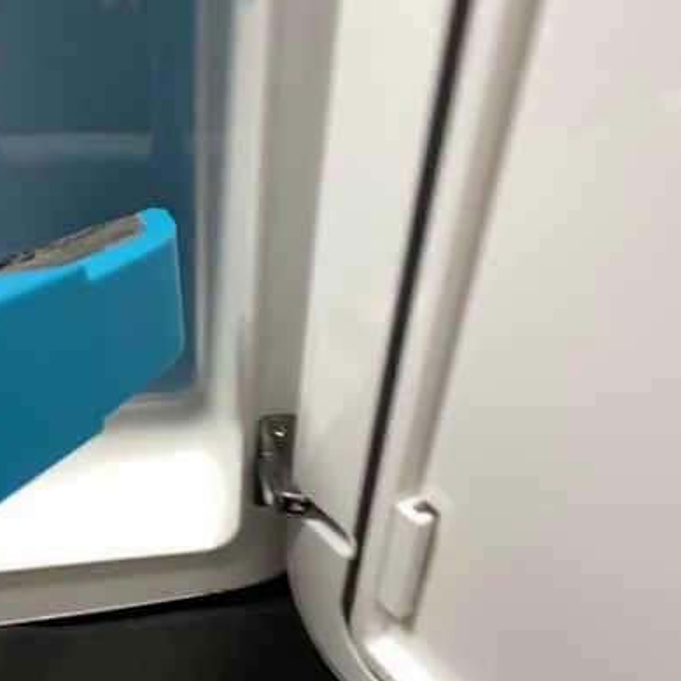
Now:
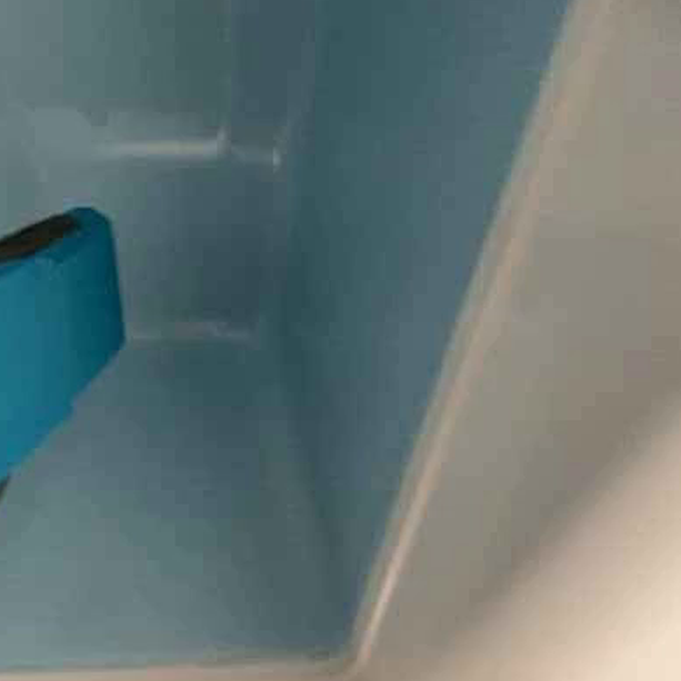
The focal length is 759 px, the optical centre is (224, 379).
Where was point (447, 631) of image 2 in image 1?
[214, 314]
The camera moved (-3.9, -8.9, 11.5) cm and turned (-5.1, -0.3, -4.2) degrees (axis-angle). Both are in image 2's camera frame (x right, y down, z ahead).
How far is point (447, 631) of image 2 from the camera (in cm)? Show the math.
In image 1: (214, 314)
Lens distortion: small
Corrected for the turn = (214, 314) rotated by (5.1, 0.3, 4.2) degrees = (225, 245)
Shift in y = 245 - 631 = -386 px
Pixels from centre = 245 - 379 = -134 px
Depth = (focal length · move down - pixels from centre · move ahead) / shift = (759 · (-8.9) - (-134) · 11.5) / (-386) = (-6755.1 - (-1541)) / (-386) = -5214.1 / (-386) = 13.5 cm
